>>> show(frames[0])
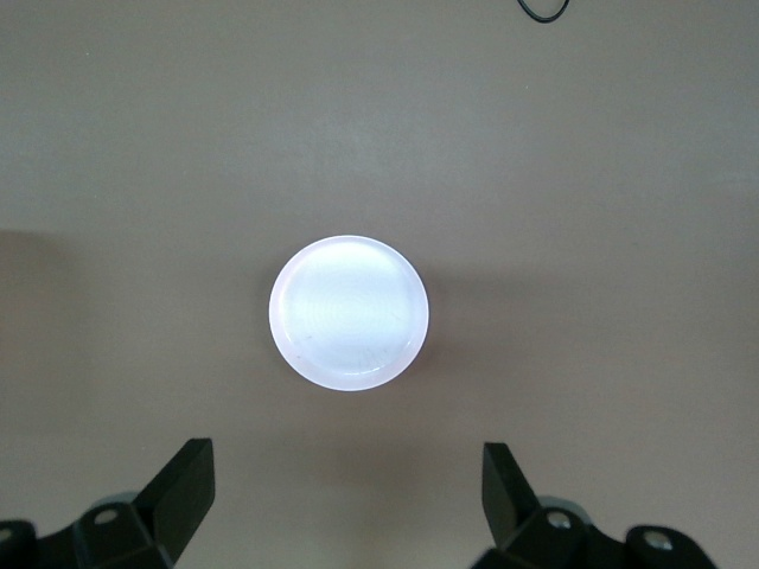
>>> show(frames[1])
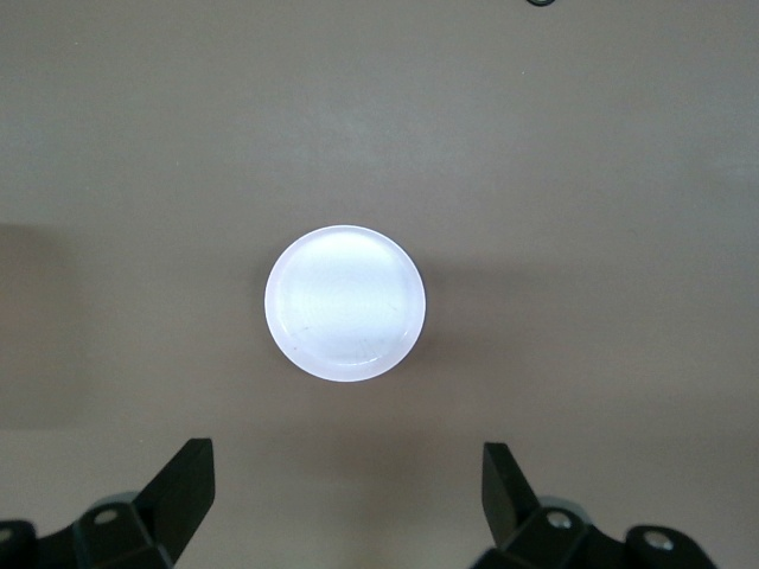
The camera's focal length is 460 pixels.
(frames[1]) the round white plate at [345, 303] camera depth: 54.0 centimeters
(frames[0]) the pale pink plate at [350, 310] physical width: 18.8 centimeters
